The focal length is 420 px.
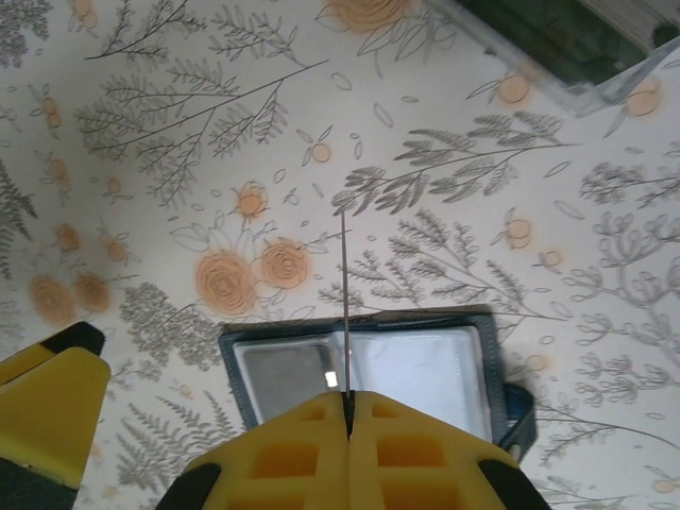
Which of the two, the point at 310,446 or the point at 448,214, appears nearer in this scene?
the point at 310,446

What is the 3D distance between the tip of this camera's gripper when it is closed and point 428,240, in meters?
0.123

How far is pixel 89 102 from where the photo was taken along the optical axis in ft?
0.762

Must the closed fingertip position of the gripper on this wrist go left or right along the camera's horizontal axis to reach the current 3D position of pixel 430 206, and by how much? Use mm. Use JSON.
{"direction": "right", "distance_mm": 40}

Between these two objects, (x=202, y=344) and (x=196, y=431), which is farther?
(x=196, y=431)

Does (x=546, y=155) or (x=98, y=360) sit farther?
(x=546, y=155)

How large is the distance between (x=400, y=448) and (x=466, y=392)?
151 millimetres

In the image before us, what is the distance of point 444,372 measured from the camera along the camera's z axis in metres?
0.208

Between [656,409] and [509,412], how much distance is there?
0.066 m

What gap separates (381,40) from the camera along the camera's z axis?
7.09 inches

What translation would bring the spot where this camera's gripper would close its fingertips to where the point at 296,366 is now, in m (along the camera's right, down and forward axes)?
(-0.027, 0.026, 0.138)

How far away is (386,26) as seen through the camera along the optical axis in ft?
0.583

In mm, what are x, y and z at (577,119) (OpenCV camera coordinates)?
(96, -55, 168)

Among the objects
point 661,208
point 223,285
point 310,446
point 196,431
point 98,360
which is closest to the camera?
point 310,446

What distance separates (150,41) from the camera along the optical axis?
211mm

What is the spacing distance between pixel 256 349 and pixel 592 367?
17.4 centimetres

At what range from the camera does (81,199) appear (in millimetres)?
256

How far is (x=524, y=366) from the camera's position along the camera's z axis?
0.681ft

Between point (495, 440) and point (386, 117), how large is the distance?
0.173 meters

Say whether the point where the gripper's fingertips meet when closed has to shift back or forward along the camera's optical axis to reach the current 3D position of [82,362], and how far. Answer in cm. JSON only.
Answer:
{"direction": "forward", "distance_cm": 4.3}

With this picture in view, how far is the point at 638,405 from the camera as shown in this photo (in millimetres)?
198

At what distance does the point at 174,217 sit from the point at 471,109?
170mm

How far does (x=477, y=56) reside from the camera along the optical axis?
172 millimetres

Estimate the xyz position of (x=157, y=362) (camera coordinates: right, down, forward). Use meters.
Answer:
(-0.126, 0.074, 0.281)

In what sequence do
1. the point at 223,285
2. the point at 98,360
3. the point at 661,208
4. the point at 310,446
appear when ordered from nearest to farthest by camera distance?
the point at 310,446
the point at 98,360
the point at 661,208
the point at 223,285

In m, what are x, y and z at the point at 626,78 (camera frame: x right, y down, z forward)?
(0.110, -0.069, 0.159)

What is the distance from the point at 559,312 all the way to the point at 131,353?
0.882 feet
